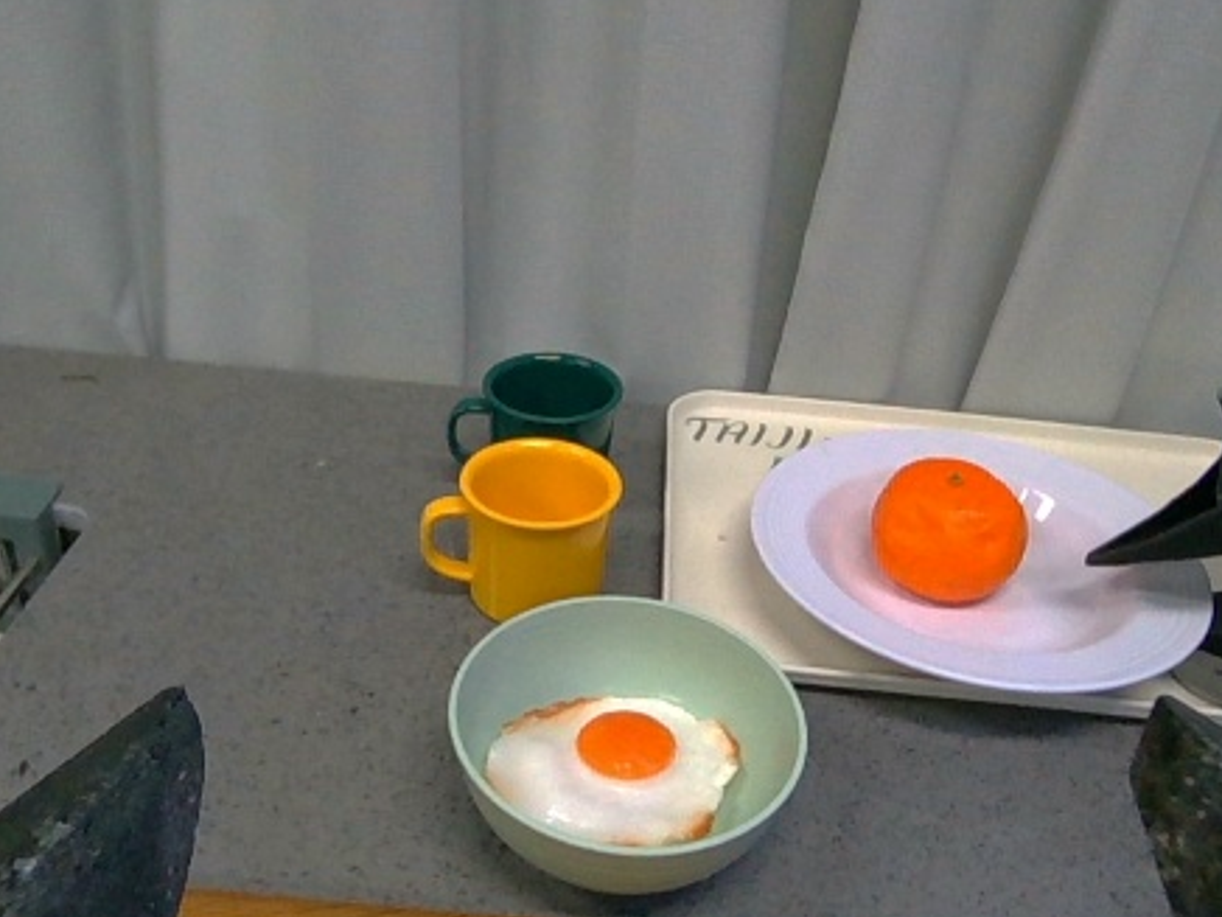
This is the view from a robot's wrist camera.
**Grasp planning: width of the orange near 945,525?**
0.074 m

